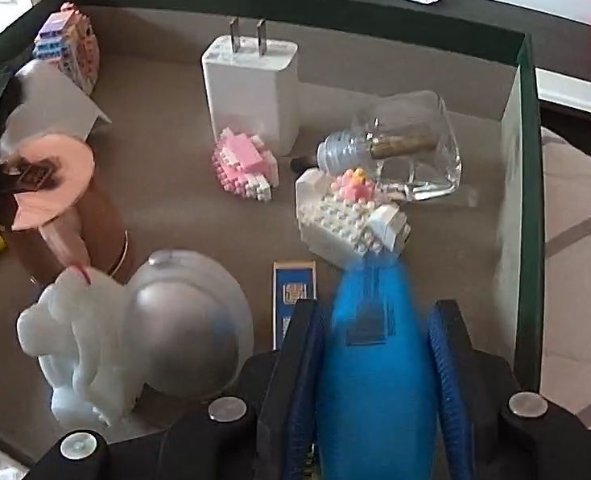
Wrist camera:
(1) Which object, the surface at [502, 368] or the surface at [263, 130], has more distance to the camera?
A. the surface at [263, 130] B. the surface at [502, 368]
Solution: A
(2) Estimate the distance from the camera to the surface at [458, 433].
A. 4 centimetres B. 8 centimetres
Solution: B
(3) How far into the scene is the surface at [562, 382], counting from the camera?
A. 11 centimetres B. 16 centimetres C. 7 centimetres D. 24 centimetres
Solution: B
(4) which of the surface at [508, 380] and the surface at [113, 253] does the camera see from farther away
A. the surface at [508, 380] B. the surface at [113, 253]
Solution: B
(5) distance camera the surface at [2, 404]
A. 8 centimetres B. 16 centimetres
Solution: B
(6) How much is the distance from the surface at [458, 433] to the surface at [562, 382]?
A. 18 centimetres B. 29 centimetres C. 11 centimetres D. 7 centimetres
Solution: C
